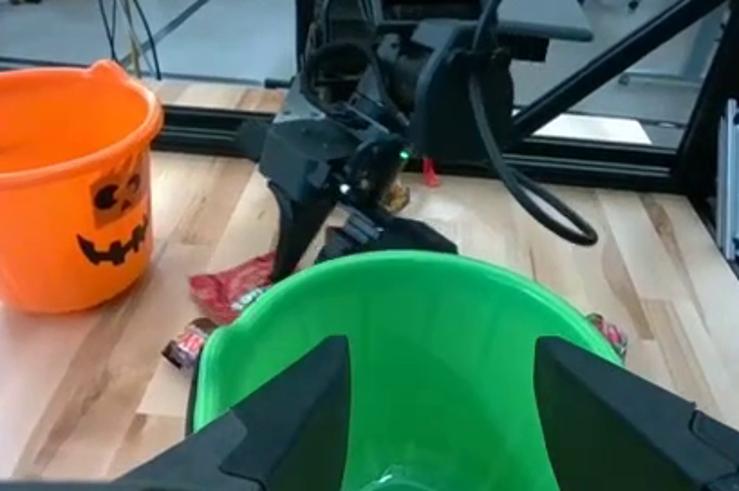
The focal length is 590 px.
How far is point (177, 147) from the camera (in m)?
0.612
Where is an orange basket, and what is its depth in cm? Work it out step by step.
Position in the image: (15, 147)
Edge pixels: (7, 73), (31, 310)
Apparent span = √((31 − 7)² + (310 − 73)²) = 238 px
Actual span ≈ 17.5 cm
Distance = focal length × actual span / apparent span = 590 × 17.5 / 238 = 43.4 cm
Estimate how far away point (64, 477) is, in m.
0.323
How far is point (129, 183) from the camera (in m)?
0.381
